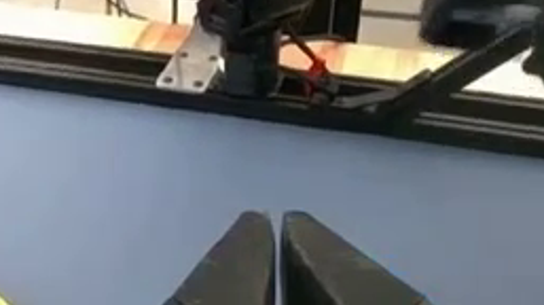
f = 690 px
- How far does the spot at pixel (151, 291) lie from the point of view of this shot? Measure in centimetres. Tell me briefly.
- Roughly 46.5 centimeters.
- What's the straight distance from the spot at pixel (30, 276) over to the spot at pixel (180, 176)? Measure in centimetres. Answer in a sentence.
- That's roughly 15.2 centimeters.
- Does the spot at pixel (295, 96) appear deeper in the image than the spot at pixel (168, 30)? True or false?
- False
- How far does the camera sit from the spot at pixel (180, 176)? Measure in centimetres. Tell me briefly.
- Depth: 57.0 centimeters.
